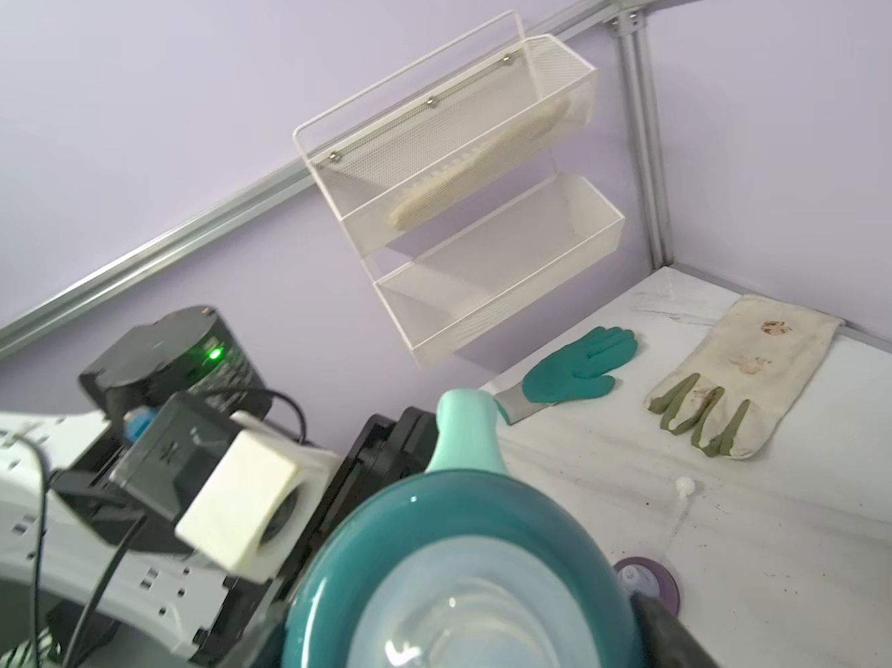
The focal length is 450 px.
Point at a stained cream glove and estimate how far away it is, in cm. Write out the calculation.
Location: (726, 398)
Endpoints: (704, 340), (792, 403)
Apparent span = √((792 − 704)² + (403 − 340)²) = 108 px
Physical span ≈ 13.3 cm
Distance = focal length × physical span / apparent span = 450 × 13.3 / 108 = 55.4 cm
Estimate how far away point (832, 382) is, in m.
0.516
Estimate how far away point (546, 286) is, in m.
0.614
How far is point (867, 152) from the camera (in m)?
0.470
